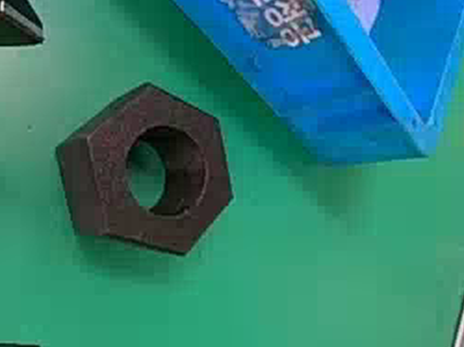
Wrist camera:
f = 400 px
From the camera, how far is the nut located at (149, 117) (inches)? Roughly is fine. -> It's roughly 8 in from the lens.
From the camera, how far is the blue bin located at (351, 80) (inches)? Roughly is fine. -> It's roughly 11 in from the lens.
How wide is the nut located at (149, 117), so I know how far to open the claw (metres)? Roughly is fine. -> About 0.09 m across.
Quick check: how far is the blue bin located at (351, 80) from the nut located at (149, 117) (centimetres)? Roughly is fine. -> 15 cm
